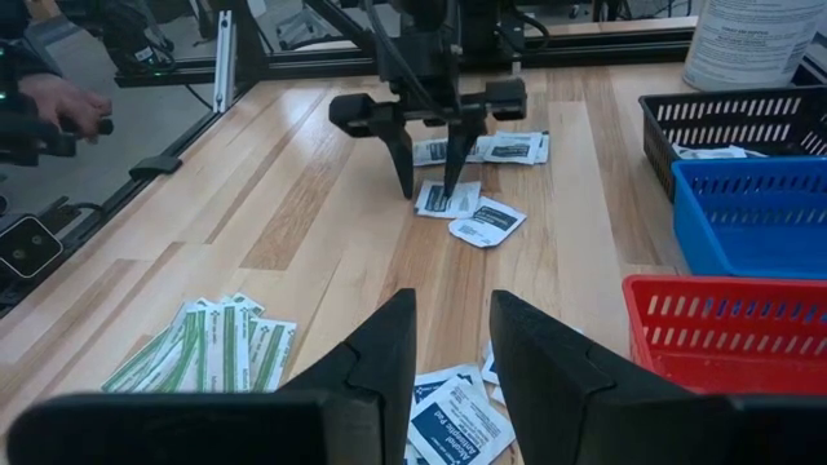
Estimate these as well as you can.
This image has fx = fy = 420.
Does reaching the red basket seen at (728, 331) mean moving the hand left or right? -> right
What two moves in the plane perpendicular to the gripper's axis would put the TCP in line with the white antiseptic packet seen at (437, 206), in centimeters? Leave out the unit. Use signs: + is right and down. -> (1.0, 5.8)
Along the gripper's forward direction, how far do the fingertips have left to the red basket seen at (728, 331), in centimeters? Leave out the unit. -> 10.4
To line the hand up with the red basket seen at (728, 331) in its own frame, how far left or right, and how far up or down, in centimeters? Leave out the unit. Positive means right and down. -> (16.6, 7.9)
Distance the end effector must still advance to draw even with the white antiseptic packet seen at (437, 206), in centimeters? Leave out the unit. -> 27.6
